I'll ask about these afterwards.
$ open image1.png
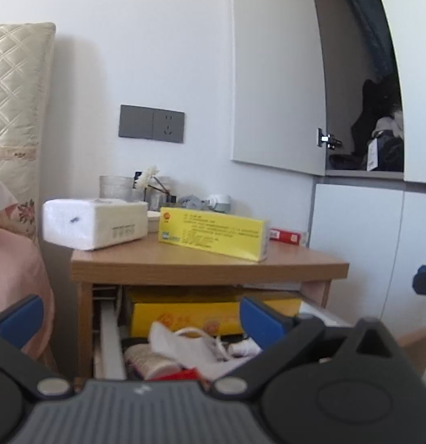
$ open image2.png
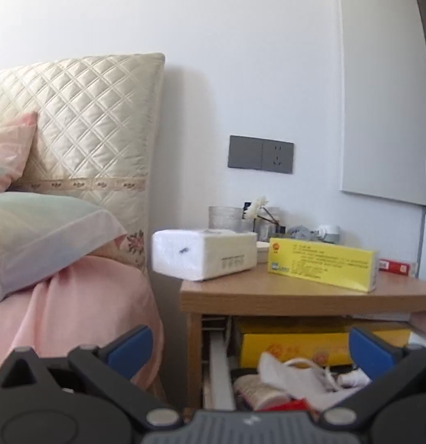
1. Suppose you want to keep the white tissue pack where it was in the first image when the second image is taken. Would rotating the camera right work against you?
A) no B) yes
A)
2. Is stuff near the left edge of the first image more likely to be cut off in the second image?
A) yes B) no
B)
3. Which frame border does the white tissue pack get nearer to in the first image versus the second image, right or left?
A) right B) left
B)
